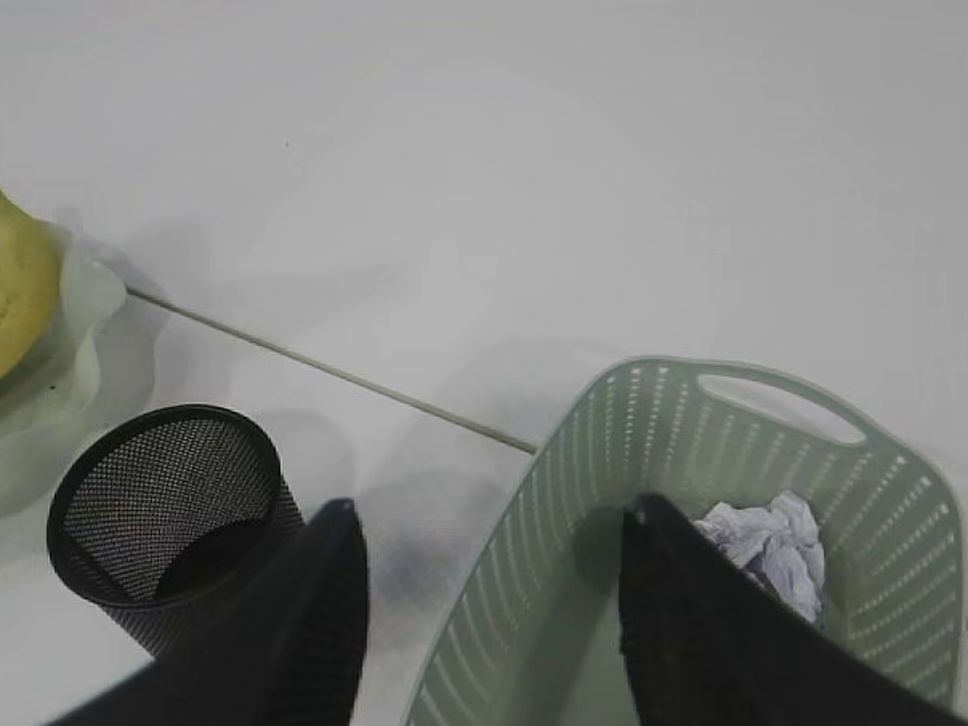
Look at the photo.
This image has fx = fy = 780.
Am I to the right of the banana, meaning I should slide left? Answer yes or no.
yes
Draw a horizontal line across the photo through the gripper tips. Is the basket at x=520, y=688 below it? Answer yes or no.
yes
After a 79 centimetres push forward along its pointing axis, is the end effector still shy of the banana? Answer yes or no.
no
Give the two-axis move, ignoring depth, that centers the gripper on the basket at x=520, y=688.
right: 1.5 centimetres and down: 19.5 centimetres
